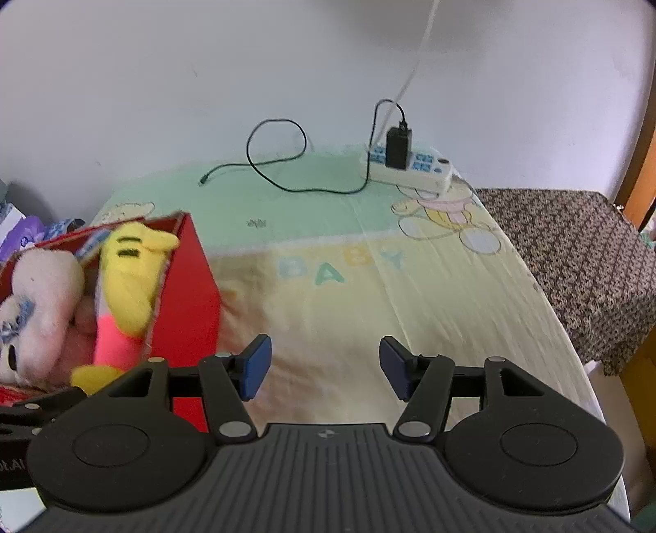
Estimate how far from the lens the point at 178,167 is. (Unit: mm) Roughly is fine.
616 mm
Is the white power strip at 414,168 out past 1000 mm from the camera?
nope
In this image, is the black charger at 399,148 over 200 mm away from the camera?
yep
Which is further into the scene, the point at 401,206 or the point at 398,277?
the point at 401,206
Seen from the camera, which is farther off, the point at 167,70 or the point at 500,335?
the point at 167,70
